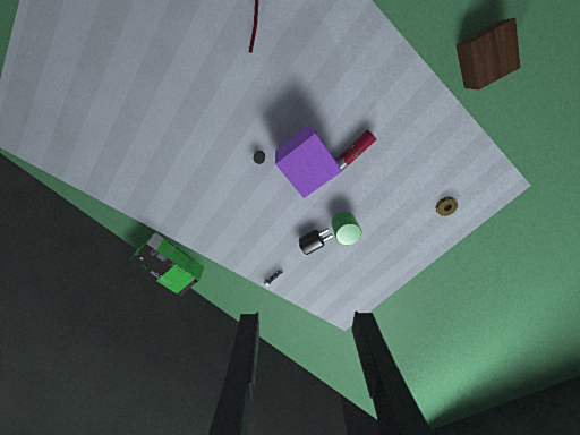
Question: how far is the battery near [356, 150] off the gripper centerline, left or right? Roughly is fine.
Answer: 87 mm right

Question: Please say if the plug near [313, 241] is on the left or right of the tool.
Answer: right

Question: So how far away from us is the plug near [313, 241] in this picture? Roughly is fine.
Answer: approximately 403 mm

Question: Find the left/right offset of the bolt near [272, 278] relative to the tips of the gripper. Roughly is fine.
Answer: 30 mm left

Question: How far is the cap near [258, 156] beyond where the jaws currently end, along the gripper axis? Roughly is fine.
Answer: approximately 275 mm

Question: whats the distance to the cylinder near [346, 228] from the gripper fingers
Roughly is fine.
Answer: approximately 288 mm

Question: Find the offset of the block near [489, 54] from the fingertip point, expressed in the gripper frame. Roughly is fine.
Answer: 219 mm right, then 105 mm up, then 260 mm forward

